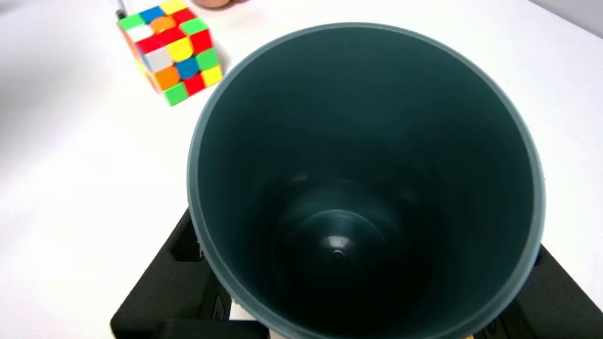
1. delta depth the surface at (207, 85) vs the surface at (19, 307)? Use meters. Number only.
0.102
2. Where along the depth axis is the surface at (602, 238), counting from the camera? Use meters. Number only.
0.237
3. Range to the surface at (82, 188)? Use meters. Number only.
0.281
4. For this photo, is the surface at (92, 151) or the surface at (60, 26) closer to the camera?
surface at (92, 151)
5. What distance is the surface at (62, 22) from the camera at? Use meters. Number only.
0.411
